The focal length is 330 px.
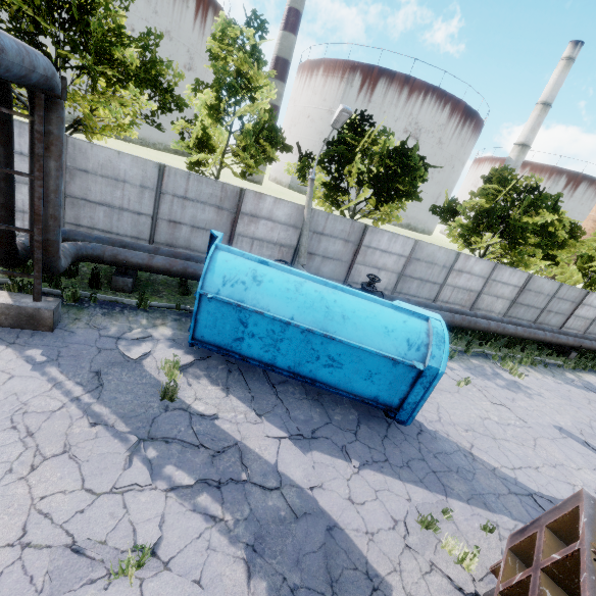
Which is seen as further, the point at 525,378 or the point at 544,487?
the point at 525,378

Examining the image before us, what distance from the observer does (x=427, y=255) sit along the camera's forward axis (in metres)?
16.7

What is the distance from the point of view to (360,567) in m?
4.73

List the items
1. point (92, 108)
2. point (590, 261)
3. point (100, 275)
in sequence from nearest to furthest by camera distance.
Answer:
point (100, 275) < point (92, 108) < point (590, 261)

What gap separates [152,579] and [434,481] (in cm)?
557

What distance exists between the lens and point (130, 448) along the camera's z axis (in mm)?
5310

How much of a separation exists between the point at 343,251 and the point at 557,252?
18.0 m

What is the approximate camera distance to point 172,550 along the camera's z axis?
164 inches

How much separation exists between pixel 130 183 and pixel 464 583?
44.3 ft

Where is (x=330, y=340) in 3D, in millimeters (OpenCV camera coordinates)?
(693, 939, 7139)

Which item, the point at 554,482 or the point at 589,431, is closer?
the point at 554,482

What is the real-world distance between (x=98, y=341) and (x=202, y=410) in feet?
10.5

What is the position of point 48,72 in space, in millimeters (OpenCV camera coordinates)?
(-4233, -3799, 5583)

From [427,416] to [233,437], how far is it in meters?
5.62

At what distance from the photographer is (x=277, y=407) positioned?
7317 mm

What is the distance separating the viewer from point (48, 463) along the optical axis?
467 cm

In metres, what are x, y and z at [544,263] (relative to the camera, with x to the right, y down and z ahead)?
(17.02, -2.32, 23.06)

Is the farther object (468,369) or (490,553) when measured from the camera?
(468,369)

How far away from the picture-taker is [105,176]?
11.1 metres

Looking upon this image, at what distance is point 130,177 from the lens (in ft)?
37.0

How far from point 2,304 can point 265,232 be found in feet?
29.3

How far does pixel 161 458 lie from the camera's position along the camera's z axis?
5318 millimetres

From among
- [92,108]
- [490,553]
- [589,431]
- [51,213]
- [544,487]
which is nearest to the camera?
[490,553]
